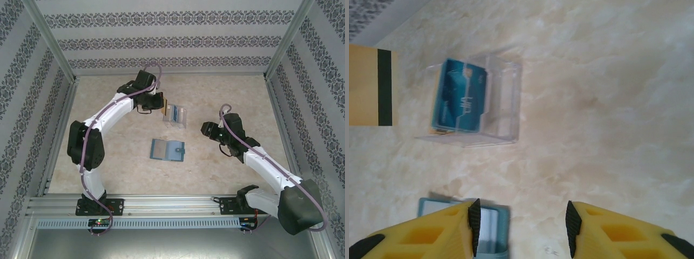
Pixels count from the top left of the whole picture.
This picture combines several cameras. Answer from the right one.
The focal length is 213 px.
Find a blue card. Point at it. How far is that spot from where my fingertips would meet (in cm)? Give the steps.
Where the fingertips would meet: at (523, 212), depth ≈ 9.3 cm
Blue card: at (459, 97), depth ≈ 25.9 cm
Ahead = object depth - fingertip depth = 25.9 - 9.3 = 16.6 cm
Right of the fingertips ≈ -7.6 cm
Down from the fingertips ≈ -7.7 cm
Straight-line distance = √(ahead² + right² + down²) = √(16.6² + (-7.6)² + (-7.7)²) = 19.8 cm
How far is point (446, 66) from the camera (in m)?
0.260
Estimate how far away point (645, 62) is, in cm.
19.8
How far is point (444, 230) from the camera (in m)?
0.066
